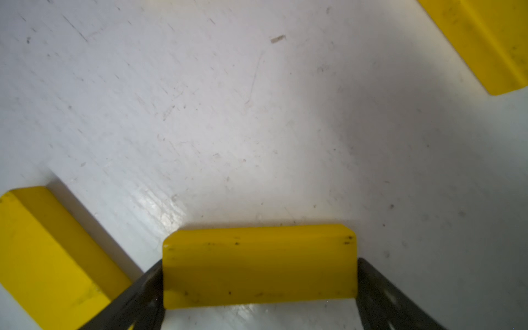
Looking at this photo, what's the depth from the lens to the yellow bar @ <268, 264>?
approximately 8.6 centimetres
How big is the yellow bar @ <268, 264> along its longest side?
approximately 9.0 centimetres
